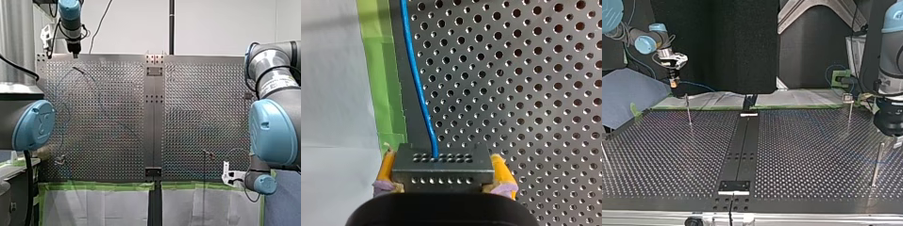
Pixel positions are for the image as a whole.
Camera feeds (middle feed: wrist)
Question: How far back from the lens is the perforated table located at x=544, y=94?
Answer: 32.2 cm

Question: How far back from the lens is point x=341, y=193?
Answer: 45.0 cm

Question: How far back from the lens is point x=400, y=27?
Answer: 32.8 cm

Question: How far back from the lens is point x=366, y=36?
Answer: 34.0 cm

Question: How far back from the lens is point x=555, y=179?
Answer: 36.1 cm

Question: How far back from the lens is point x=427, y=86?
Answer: 35.1 cm

